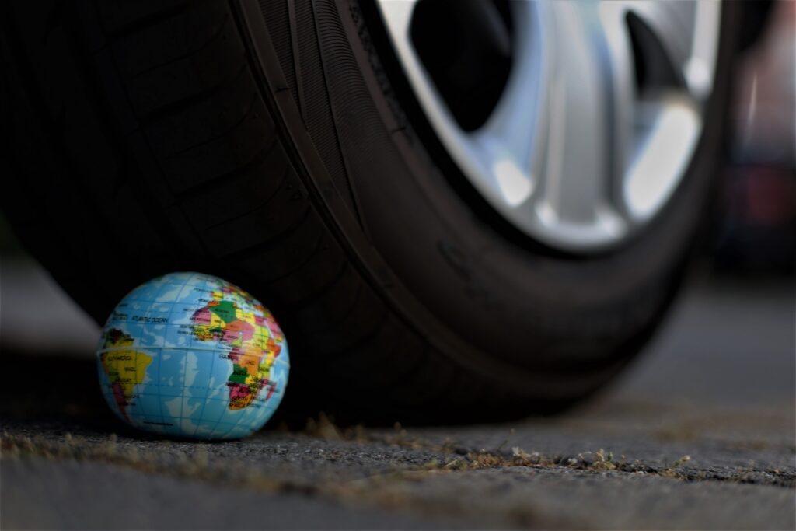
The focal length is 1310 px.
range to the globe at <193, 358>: 19 in
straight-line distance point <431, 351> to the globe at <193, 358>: 4 in
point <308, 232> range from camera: 19 in
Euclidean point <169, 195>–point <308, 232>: 2 in
